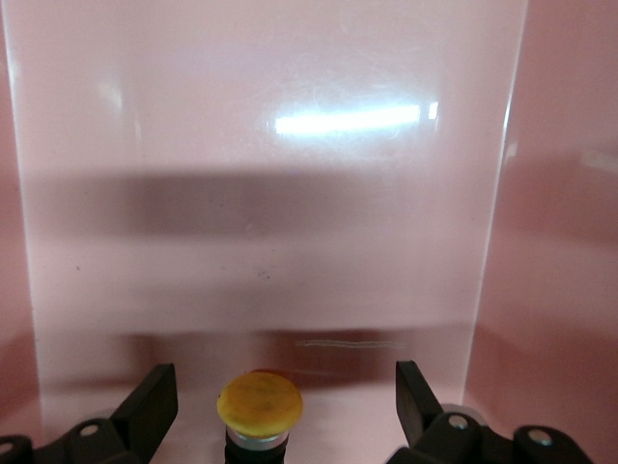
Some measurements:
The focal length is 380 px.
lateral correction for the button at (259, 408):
Left: 1.2 centimeters
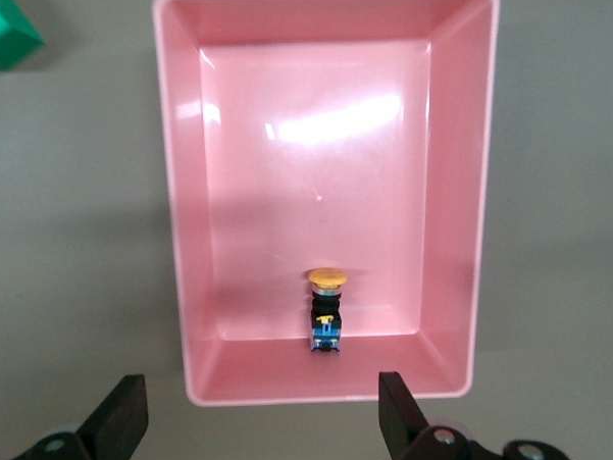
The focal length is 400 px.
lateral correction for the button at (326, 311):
Right: 5.1 centimeters
